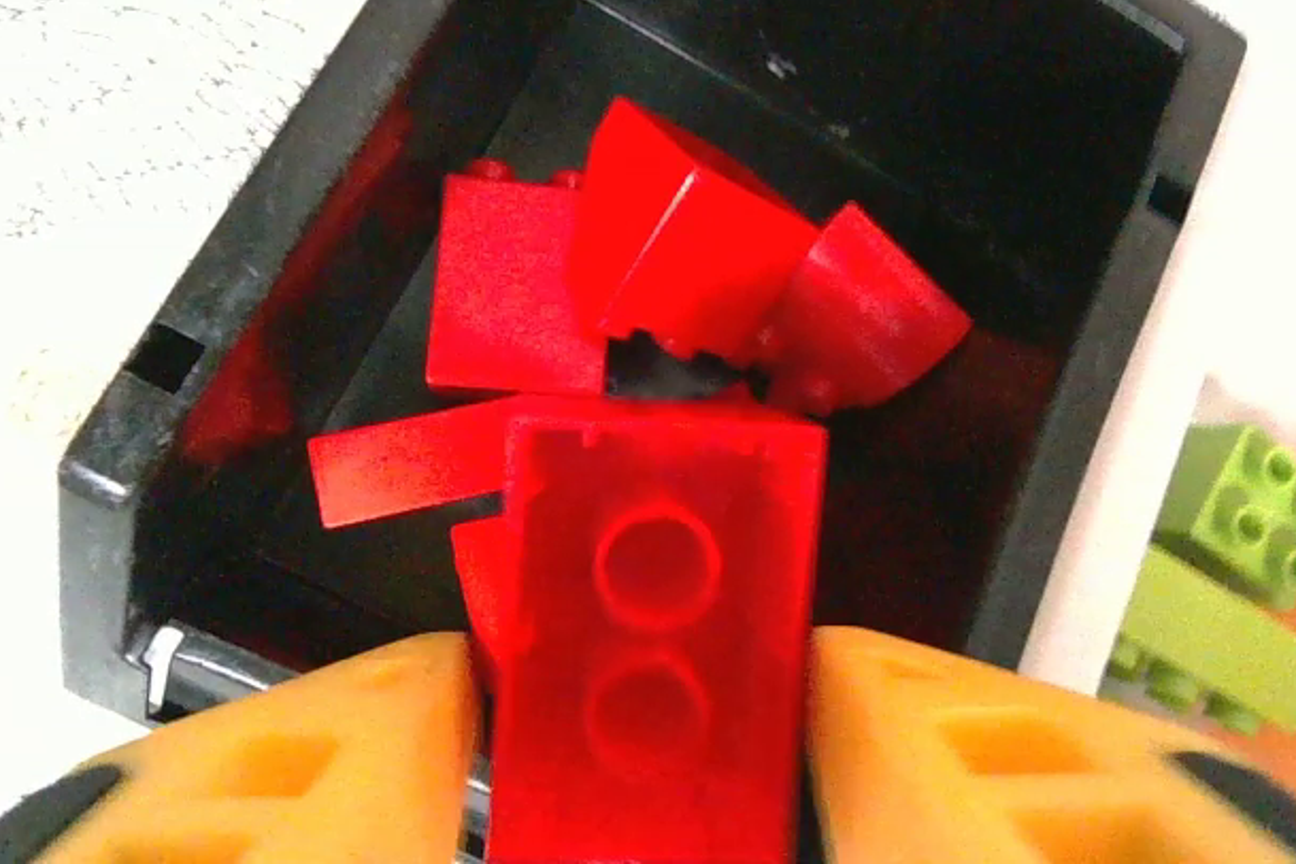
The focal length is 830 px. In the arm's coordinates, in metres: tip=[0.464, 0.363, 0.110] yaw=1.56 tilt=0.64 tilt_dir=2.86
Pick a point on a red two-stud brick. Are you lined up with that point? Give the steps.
Red two-stud brick: at (658, 526)
Going straight down, the gripper lands at: (642, 669)
Gap right in the picture ~ -0.002 m
Gap up in the picture ~ 0.016 m
Picture right, in the arm's axes = (cos(yaw), sin(yaw)) = (cos(1.56), sin(1.56)) = (0.011, 1.000)
Picture up, in the arm's axes = (-sin(yaw), cos(yaw)) = (-1.000, 0.011)
Move = gap right * picture right + gap up * picture up = -0.002 * (0.011, 1.000) + 0.016 * (-1.000, 0.011) = (-0.016, -0.002) m
New position = tip + move = (0.464, 0.363) + (-0.016, -0.002) = (0.448, 0.361) m
Length of the move = sqrt((-0.016)**2 + (-0.002)**2) = 0.016 m
Lined up (within 0.02 m)? 0.016 < 0.02, so yes
